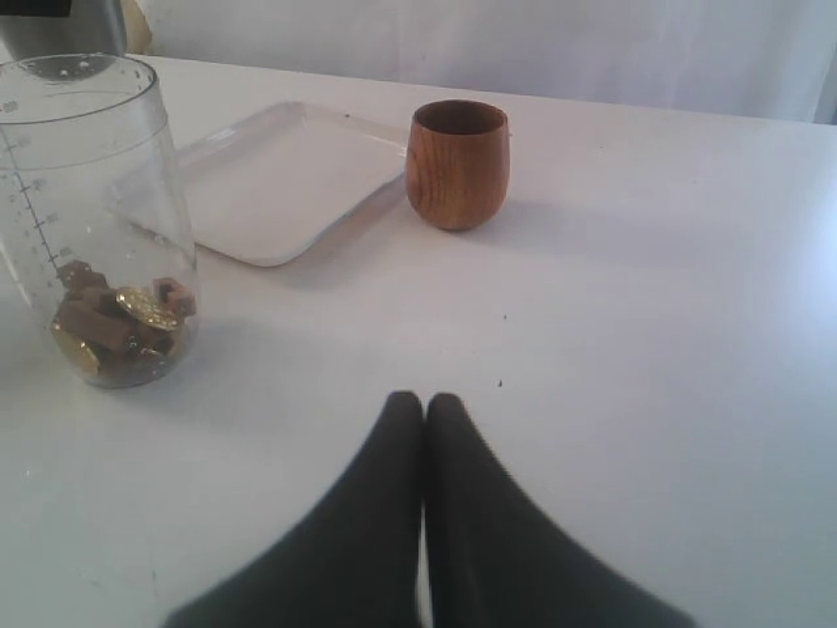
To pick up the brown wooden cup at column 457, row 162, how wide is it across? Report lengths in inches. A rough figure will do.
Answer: 3 inches.
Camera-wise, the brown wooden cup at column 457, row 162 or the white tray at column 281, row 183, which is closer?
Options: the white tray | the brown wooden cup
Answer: the brown wooden cup
